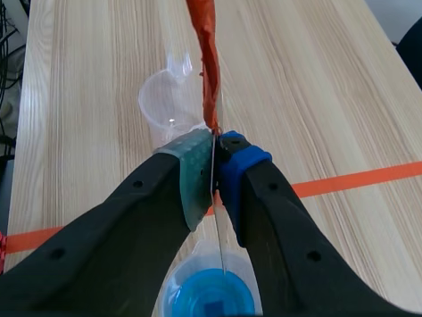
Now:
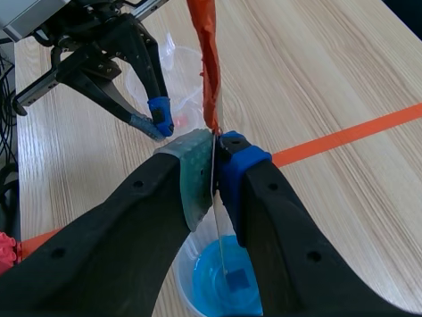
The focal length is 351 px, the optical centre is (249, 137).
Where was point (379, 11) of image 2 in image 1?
[391, 59]
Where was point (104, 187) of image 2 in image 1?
[98, 194]
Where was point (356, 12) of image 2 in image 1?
[370, 57]
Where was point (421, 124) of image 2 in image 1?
[412, 184]
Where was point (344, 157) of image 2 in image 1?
[335, 204]
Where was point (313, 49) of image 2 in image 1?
[323, 88]
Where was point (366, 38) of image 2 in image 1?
[375, 86]
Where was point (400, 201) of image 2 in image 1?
[380, 257]
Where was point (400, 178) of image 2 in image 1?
[383, 234]
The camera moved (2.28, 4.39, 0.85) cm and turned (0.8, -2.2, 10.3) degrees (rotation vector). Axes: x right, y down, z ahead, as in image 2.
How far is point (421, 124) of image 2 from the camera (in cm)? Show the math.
Same point in image 1: (412, 184)
Lens distortion: small
Without the rotation = (412, 184) rotated by (-0.8, 2.2, -10.3) degrees = (435, 158)
Shift in y = 158 − 124 = 34 px
Pixels from centre = 158 − 137 = 21 px
Depth = (focal length × move down − pixels from centre × move ahead) / shift = (351 × 4.39 − 21 × 0.85) / 34 = (1540.89 − 17.85) / 34 = 1523.04 / 34 = 44.8 cm
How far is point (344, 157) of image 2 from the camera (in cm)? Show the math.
Same point in image 1: (335, 204)
Lens distortion: small
Without the rotation = (335, 204) rotated by (-0.8, 2.2, -10.3) degrees = (361, 192)
Shift in y = 192 − 157 = 35 px
Pixels from centre = 192 − 137 = 55 px
Depth = (focal length × move down − pixels from centre × move ahead) / shift = (351 × 4.39 − 55 × 0.85) / 35 = (1540.89 − 46.75) / 35 = 1494.14 / 35 = 42.7 cm
